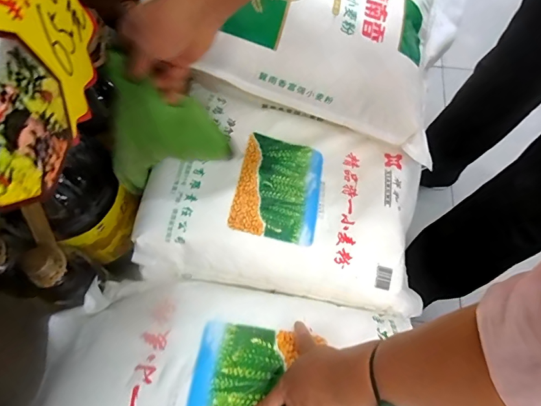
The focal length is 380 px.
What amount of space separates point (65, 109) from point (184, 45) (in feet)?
0.455

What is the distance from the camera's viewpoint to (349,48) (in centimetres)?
48.7

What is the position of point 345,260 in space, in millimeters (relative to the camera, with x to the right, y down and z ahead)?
(103, 79, 521)

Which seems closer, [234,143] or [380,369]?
[380,369]

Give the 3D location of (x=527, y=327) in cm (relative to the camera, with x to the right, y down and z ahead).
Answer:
(15.2, 7.4, 22.4)

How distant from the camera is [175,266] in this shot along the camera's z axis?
507 mm

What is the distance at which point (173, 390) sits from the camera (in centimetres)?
44.1

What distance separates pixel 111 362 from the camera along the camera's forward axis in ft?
1.511

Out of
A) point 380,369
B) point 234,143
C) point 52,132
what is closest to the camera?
point 52,132

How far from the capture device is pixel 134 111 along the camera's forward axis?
405mm

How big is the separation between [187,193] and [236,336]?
192 millimetres

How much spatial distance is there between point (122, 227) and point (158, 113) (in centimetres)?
22.3

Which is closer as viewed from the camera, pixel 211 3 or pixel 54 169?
pixel 54 169

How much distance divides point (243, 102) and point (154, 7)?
0.245 meters

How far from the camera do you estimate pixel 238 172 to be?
1.751 ft

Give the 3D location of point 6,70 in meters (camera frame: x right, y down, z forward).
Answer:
(-0.150, -0.076, 0.220)

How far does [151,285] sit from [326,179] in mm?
292

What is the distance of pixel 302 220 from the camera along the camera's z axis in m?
0.525

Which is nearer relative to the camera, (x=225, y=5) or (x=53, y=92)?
(x=53, y=92)

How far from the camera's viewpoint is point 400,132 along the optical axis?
533mm

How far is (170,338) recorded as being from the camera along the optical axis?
0.473 metres

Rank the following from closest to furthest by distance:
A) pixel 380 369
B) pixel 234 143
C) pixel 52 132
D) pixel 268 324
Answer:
pixel 52 132 → pixel 380 369 → pixel 268 324 → pixel 234 143

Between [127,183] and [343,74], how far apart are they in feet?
1.068
